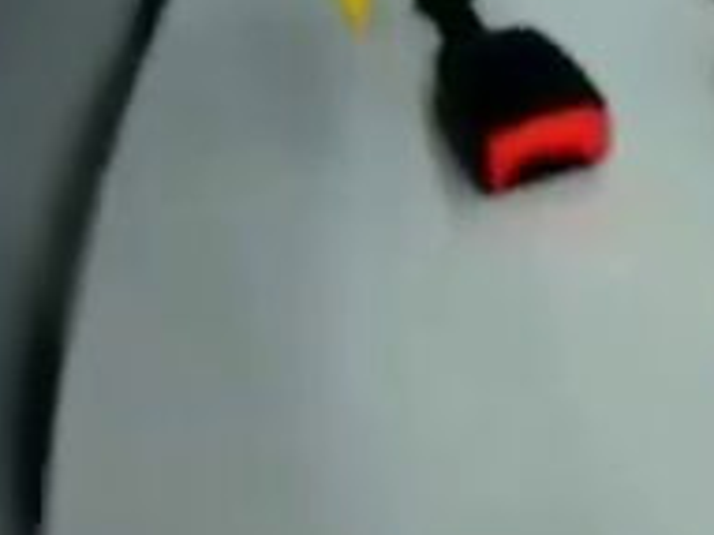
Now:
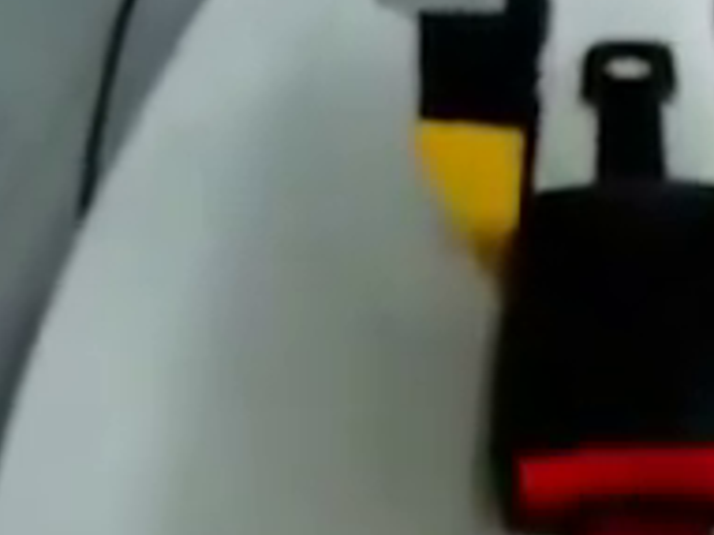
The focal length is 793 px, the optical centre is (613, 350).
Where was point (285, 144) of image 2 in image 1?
[270, 43]
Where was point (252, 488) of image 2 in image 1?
[286, 208]
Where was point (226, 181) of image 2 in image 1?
[232, 66]
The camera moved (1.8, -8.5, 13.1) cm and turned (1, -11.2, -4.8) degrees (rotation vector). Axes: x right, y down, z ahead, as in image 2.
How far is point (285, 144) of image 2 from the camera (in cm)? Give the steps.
Match in image 1: (270, 43)
Lens distortion: too large to triangulate
Depth: about 21.9 cm
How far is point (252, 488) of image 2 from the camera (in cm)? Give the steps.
Match in image 1: (286, 208)
Lens distortion: too large to triangulate
Depth: about 15.7 cm
